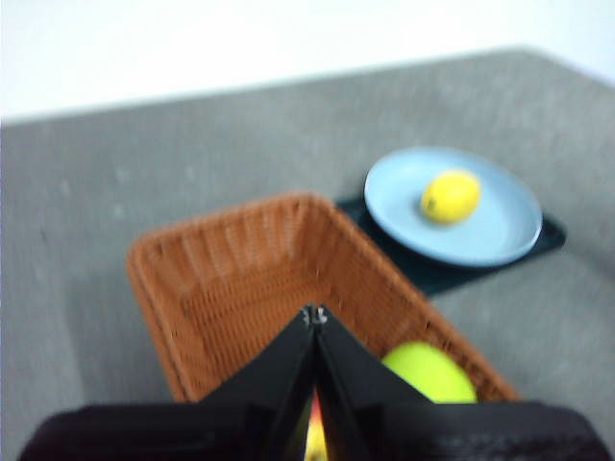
the yellow lemon at (452,196) camera depth: 0.480 m
the yellow lemon at (452,196) width, estimated: 0.057 m
